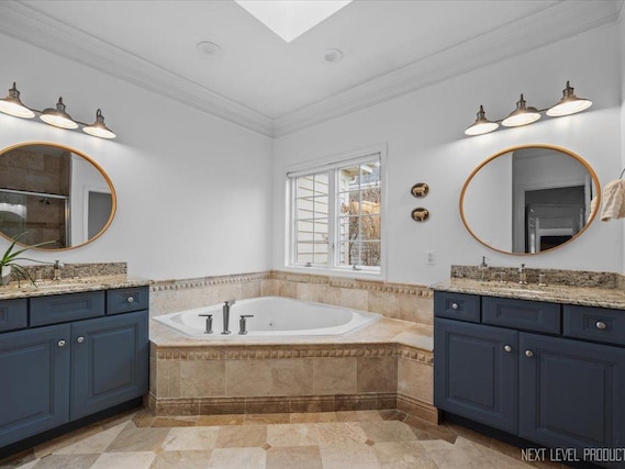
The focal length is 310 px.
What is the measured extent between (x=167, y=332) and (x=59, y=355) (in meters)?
0.71

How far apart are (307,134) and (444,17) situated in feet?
5.79

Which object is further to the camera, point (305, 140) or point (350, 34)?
point (305, 140)

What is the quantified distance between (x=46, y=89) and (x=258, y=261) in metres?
2.44

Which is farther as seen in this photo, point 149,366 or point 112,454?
point 149,366

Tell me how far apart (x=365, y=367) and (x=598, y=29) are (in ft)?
8.99

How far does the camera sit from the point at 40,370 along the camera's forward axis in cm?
175

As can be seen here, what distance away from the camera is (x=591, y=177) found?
2.16 m

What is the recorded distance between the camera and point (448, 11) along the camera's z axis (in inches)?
84.0

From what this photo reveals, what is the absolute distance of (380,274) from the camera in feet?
10.1

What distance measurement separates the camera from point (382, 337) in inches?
94.9

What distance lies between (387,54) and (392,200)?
122 centimetres

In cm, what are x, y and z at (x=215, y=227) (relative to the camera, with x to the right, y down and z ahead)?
(-103, -7, 330)

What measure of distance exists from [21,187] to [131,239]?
80cm

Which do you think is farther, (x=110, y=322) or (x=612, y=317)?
(x=110, y=322)

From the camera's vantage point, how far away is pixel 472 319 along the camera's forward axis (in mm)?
2016

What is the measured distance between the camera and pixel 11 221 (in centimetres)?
206

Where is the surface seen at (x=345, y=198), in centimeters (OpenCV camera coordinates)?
(36, -40, 352)

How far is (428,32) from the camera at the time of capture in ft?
7.66

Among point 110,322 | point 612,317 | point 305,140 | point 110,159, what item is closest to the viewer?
point 612,317

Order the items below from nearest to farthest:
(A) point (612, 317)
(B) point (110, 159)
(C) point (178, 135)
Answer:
1. (A) point (612, 317)
2. (B) point (110, 159)
3. (C) point (178, 135)

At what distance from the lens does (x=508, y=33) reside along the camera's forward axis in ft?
7.62

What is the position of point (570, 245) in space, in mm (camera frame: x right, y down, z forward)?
(1750, 74, 2218)
